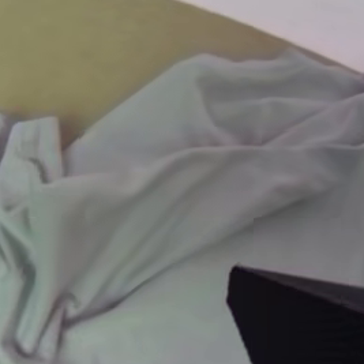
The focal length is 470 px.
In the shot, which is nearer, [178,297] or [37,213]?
[37,213]

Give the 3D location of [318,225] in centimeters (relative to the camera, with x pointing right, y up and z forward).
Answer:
(9.3, -3.0, 31.0)

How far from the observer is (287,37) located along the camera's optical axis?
1.361 ft

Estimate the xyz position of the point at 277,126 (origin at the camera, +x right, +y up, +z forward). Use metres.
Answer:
(0.069, 0.039, 0.334)

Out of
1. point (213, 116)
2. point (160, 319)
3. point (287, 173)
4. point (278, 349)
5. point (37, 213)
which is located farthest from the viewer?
point (213, 116)

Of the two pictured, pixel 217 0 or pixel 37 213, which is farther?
pixel 217 0

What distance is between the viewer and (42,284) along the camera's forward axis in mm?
215

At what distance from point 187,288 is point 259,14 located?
0.845 feet

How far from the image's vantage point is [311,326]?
0.08m

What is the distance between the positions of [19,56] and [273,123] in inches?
7.22

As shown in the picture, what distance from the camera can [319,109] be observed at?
0.35 m

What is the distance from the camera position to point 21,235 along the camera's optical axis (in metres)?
0.22

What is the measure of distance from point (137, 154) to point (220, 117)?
6.8 centimetres

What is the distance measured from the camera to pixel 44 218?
22.3cm

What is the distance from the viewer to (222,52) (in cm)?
36.4

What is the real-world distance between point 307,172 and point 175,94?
0.328ft

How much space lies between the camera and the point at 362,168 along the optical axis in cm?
33.7

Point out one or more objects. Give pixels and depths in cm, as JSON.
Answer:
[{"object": "shirt", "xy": [205, 232], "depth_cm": 26.3}]
